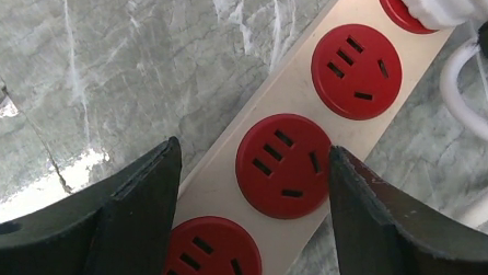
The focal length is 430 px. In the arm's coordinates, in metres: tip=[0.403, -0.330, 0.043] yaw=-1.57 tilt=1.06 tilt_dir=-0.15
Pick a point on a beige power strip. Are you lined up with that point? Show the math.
Beige power strip: pixel (289, 94)
Spot straight below the gripper: (253, 153)
Error right in the picture ≈ 0.013 m
Error up in the picture ≈ 0.021 m
Picture right, in the arm's axes = (cos(yaw), sin(yaw)) = (cos(-1.57), sin(-1.57)) = (0.001, -1.000)
Picture up, in the arm's axes = (-sin(yaw), cos(yaw)) = (1.000, 0.001)
Move = error right × picture right + error up × picture up = 0.013 × (0.001, -1.000) + 0.021 × (1.000, 0.001) = (0.021, -0.013) m
Target = tip + move = (0.403, -0.330) + (0.021, -0.013) = (0.424, -0.343) m
Length of the move = √(0.021² + (-0.013)²) = 0.025 m
Lined up (within 0.02 m)? 0.025 ≥ 0.02, so no
